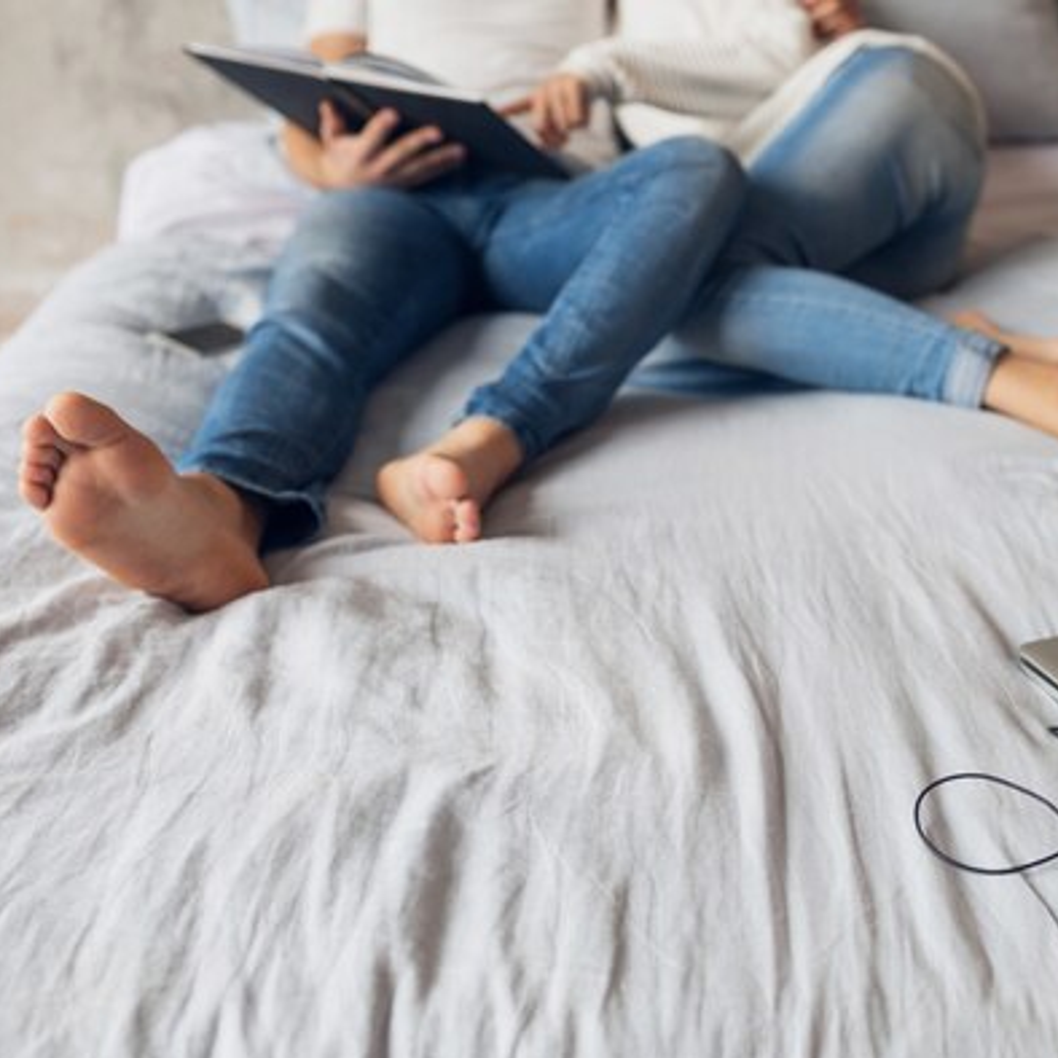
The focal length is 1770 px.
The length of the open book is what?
Approximately 0.40 metres.
